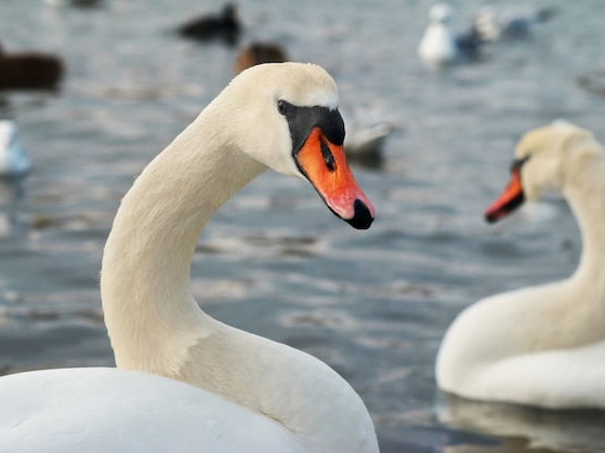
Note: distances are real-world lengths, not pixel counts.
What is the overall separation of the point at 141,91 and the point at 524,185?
8899 millimetres

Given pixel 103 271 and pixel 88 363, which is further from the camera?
pixel 88 363

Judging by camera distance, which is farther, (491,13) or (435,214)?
(491,13)

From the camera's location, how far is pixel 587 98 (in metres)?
14.2

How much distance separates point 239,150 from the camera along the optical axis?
3446mm

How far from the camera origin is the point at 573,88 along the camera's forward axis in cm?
1490

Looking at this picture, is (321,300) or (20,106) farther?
(20,106)

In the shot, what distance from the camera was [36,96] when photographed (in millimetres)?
15182

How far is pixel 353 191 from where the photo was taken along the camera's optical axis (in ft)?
10.3

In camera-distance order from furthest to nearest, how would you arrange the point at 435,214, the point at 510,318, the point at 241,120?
the point at 435,214 → the point at 510,318 → the point at 241,120

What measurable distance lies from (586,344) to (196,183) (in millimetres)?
3205

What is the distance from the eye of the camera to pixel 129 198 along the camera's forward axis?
11.5ft

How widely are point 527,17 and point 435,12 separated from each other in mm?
1755

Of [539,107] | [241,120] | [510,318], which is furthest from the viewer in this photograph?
[539,107]

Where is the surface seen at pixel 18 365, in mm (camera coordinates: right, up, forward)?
(-1482, -730, 6512)

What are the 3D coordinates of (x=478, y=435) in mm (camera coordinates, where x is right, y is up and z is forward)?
(818, -969, 5775)

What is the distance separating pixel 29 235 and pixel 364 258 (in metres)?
2.50

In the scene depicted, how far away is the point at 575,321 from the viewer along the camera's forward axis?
6.08 m

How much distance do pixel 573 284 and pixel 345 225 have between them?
351 centimetres

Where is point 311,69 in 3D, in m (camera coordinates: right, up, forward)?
(0.02, 0.42, 3.29)

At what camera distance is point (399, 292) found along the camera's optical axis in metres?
7.82

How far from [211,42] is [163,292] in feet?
54.4

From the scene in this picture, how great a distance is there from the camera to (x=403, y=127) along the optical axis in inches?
523
